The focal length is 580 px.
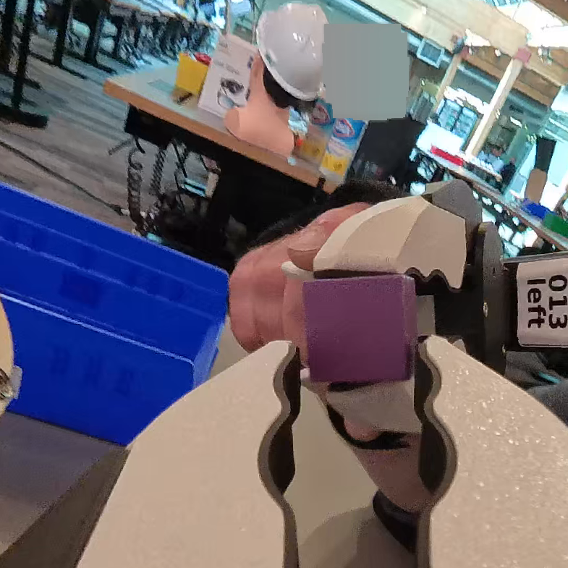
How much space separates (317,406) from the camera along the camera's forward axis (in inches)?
25.97

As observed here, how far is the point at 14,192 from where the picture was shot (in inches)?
24.46

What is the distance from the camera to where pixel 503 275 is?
25.9 centimetres

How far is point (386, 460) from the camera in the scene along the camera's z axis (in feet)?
1.33
